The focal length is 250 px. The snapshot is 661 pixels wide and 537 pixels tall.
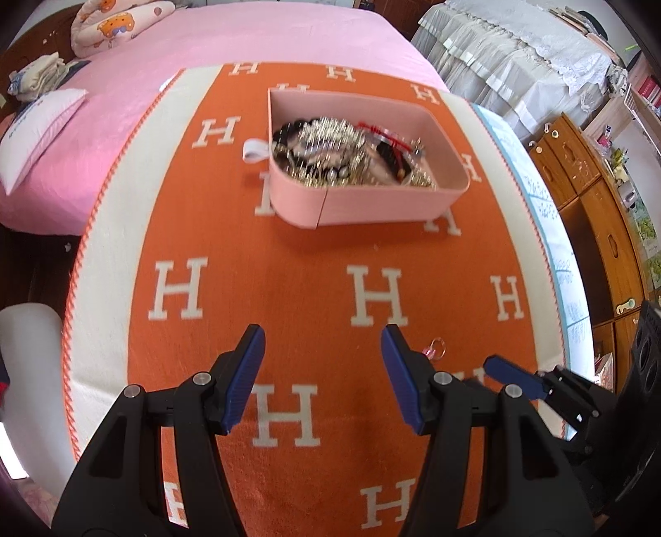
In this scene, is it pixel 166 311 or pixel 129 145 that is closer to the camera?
pixel 166 311

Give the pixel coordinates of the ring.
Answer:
[435,346]

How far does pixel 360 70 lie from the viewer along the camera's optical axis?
34.0 centimetres

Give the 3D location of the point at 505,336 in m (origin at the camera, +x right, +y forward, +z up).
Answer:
(0.175, 0.192, -0.074)

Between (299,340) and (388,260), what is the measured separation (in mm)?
94

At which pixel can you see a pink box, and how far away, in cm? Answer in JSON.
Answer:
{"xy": [372, 203], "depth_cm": 18.3}

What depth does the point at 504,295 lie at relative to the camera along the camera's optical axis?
0.210 meters

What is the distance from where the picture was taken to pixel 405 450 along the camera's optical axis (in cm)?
14.3

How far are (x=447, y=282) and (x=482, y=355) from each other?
7.5 cm

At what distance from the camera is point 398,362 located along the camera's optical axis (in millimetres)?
90

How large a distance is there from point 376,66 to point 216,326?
838mm

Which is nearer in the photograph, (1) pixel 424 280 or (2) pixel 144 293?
(2) pixel 144 293

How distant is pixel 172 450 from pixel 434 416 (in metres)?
0.173

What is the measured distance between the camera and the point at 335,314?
178 millimetres

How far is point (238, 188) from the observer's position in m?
0.206

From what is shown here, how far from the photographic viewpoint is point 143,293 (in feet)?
0.516

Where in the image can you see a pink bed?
(247, 37)

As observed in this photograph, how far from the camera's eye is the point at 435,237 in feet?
0.722

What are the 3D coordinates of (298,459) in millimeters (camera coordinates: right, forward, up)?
(-18, 132, -134)

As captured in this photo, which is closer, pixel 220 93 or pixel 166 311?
pixel 166 311
